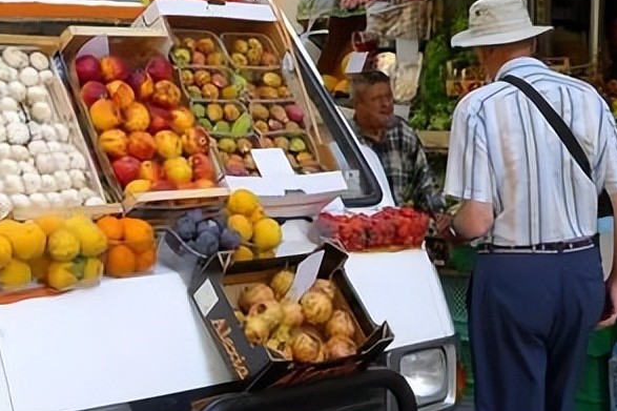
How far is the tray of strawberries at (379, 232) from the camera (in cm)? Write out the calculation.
Endpoints: (314, 229), (430, 226)
Real size ≈ 36.7 cm
Apparent size = sqrt((430 - 314)^2 + (229 - 226)^2) = 116 px
Focal length ≈ 1300 px
Depth = focal length * real size / apparent size = 1300 * 36.7 / 116 = 411.3 cm
